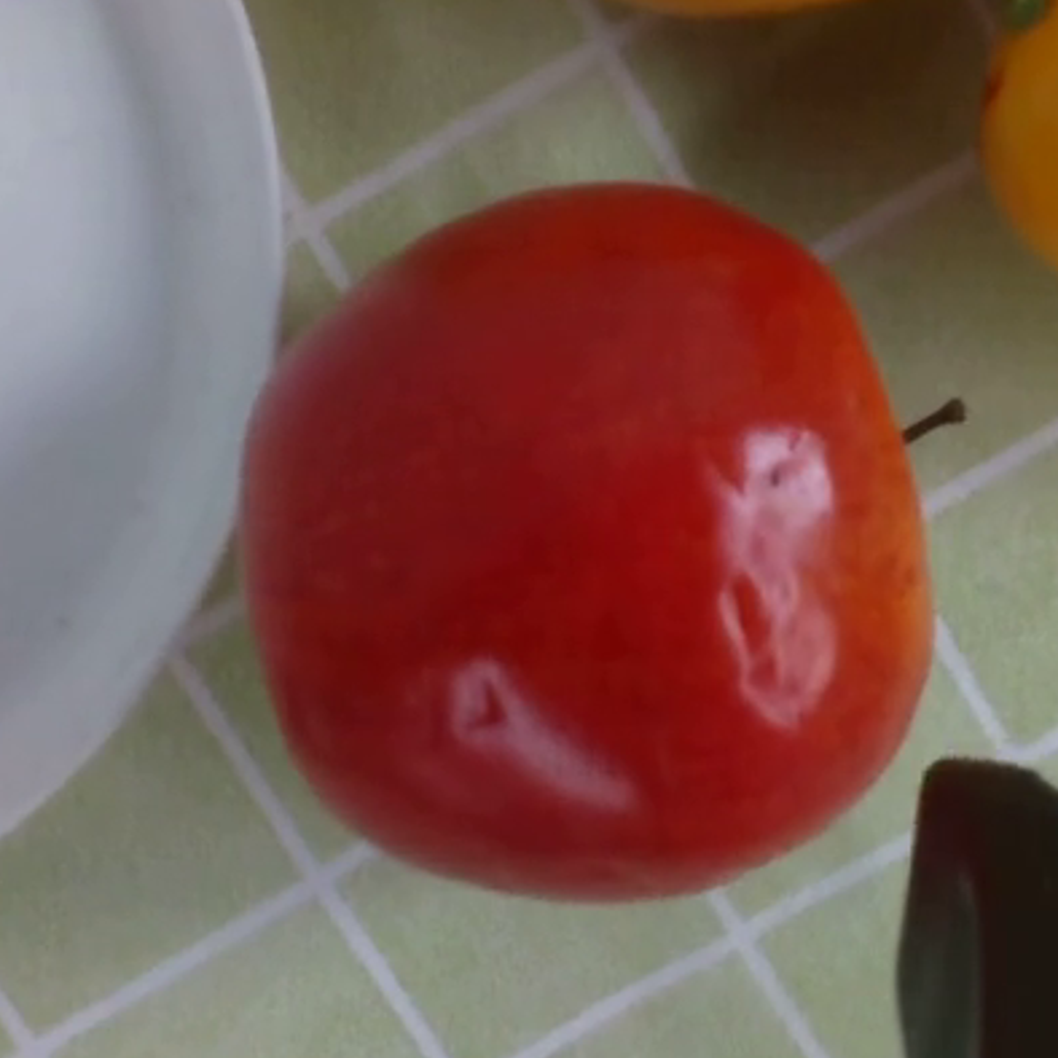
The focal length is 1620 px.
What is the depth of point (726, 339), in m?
0.153
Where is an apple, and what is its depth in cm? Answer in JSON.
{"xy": [584, 543], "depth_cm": 14.9}
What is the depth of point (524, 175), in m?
0.224
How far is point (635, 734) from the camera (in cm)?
15.2
